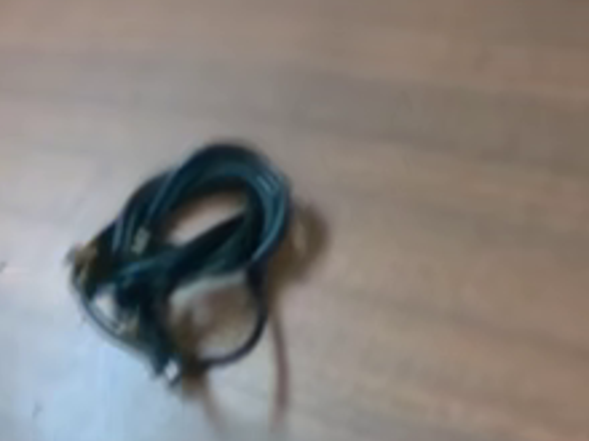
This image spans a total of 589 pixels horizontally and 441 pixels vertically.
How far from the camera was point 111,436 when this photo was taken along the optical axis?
442 mm

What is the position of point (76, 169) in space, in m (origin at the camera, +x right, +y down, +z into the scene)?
(-0.141, -0.033, 0.565)

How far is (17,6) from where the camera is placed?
0.70 meters

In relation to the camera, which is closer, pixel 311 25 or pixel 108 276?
pixel 108 276

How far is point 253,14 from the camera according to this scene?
608 millimetres

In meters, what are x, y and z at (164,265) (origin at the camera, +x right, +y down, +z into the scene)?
(-0.066, 0.023, 0.445)

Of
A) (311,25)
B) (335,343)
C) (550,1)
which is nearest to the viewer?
(335,343)

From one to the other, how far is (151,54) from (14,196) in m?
0.14

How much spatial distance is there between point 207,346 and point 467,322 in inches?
5.33

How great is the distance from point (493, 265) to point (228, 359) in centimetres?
14.4

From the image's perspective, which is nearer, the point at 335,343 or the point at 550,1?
the point at 335,343

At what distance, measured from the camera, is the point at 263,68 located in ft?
1.88

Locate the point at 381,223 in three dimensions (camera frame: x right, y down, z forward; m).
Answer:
(0.047, 0.002, 0.474)

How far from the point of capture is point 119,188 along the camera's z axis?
21.43 inches

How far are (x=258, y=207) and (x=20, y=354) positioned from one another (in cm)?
15.9

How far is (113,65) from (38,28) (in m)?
0.09

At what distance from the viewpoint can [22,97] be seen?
0.62 m

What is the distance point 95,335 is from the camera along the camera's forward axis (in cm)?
48.3

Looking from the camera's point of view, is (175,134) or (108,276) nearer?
(108,276)

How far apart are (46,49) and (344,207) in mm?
295

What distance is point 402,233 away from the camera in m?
0.47

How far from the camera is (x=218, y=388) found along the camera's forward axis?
44.2 centimetres

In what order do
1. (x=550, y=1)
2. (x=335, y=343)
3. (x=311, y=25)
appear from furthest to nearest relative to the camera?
1. (x=311, y=25)
2. (x=550, y=1)
3. (x=335, y=343)
